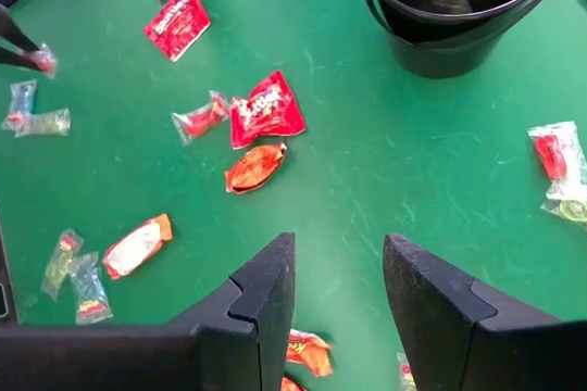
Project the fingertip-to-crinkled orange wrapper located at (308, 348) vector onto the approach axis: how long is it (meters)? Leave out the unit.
0.150
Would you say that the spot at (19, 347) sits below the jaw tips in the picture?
yes
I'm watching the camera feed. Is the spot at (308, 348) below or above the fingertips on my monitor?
below
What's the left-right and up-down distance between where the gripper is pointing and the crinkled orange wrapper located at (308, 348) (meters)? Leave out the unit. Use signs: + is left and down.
[0.017, 0.183]
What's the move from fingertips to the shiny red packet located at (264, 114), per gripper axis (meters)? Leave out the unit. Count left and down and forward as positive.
[0.065, -0.002, 0.288]
